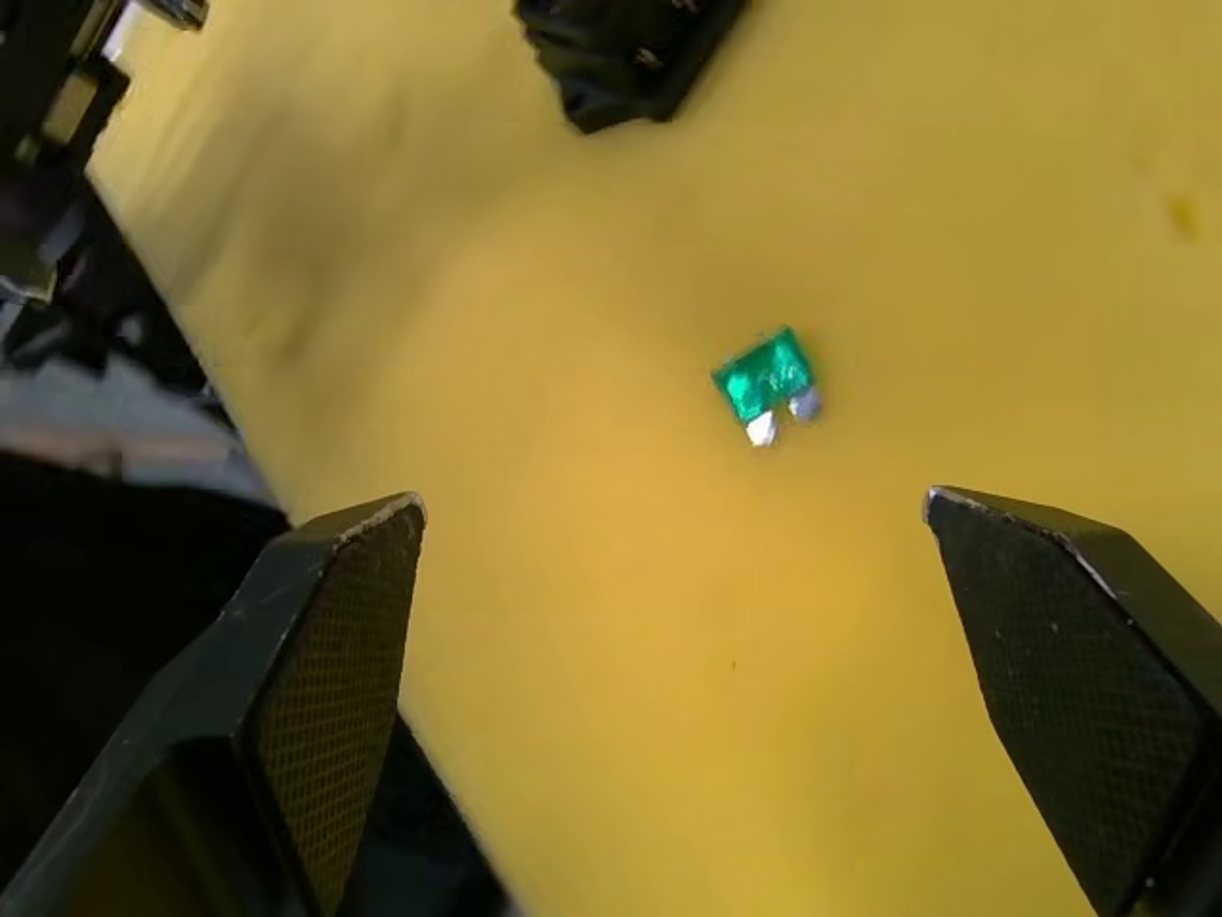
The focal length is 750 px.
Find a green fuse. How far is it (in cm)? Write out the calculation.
Position in the image: (774, 373)
Edge pixels: (735, 412), (809, 365)
Apparent span = √((809 - 735)² + (412 - 365)²) = 88 px
Real span ≈ 1.6 cm
Depth = focal length · real span / apparent span = 750 · 1.6 / 88 = 13.6 cm
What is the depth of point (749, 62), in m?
0.172
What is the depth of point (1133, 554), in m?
0.072
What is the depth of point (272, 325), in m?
0.264
